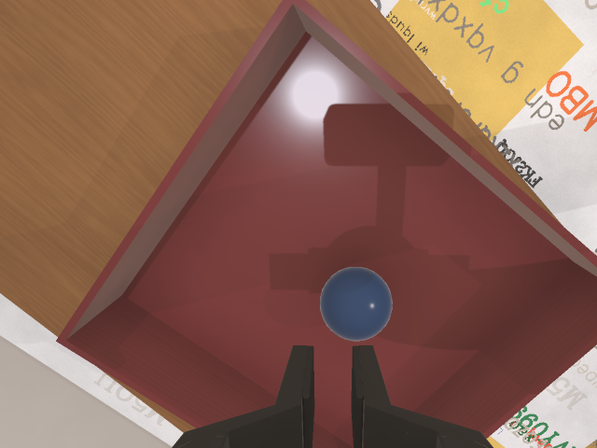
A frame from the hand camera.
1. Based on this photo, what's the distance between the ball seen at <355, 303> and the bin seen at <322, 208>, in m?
Estimated: 0.062 m.
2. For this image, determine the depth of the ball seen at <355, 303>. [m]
It's about 0.198 m away.
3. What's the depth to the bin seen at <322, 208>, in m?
Roughly 0.227 m from the viewpoint.
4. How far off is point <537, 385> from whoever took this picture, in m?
0.187 m.
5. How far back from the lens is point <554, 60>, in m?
Roughly 0.191 m.
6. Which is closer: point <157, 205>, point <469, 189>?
It's point <157, 205>.
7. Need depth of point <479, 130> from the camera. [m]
The depth is 0.206 m.
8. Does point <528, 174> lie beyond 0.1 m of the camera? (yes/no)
Yes.
